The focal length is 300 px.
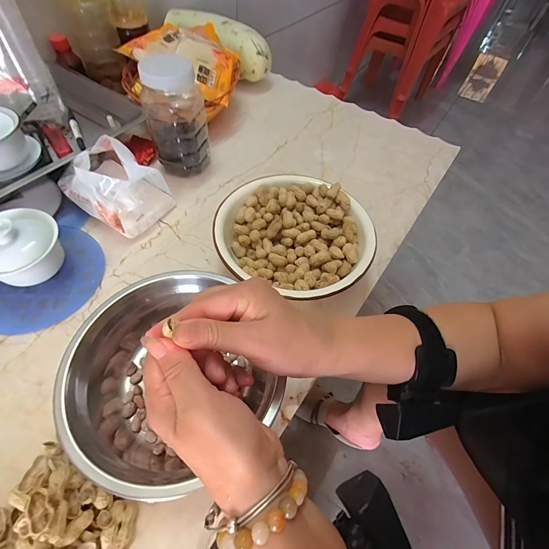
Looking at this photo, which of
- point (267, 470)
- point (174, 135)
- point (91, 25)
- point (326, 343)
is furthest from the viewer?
point (91, 25)

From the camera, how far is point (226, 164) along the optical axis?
0.524 m

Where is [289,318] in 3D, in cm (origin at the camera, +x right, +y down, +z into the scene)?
(1.1, 3.1, 21.1)

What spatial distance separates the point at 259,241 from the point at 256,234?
1.3 centimetres

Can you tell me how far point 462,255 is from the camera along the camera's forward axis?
1.084m

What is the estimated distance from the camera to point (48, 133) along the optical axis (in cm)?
45.0

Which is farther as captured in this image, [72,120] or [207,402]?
[72,120]

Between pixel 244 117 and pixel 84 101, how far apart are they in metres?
0.285

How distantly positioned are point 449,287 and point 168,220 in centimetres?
95.2

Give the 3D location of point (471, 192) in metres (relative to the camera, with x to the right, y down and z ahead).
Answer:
(0.857, -0.357, 1.304)

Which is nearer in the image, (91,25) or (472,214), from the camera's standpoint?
(91,25)

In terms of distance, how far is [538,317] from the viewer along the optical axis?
24.7 centimetres

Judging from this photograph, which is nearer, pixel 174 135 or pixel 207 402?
pixel 207 402

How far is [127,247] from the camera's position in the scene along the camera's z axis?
0.410 meters

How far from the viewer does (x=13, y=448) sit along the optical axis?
278 millimetres

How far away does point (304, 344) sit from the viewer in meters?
0.210

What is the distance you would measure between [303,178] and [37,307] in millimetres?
369

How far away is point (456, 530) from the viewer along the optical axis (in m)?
0.626

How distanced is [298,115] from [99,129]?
376 millimetres

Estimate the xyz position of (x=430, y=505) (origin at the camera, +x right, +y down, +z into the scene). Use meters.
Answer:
(0.340, 0.502, 0.652)

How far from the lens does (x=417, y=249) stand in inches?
42.23

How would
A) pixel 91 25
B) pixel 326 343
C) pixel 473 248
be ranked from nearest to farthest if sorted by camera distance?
pixel 326 343 < pixel 91 25 < pixel 473 248

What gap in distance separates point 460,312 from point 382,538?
0.652ft
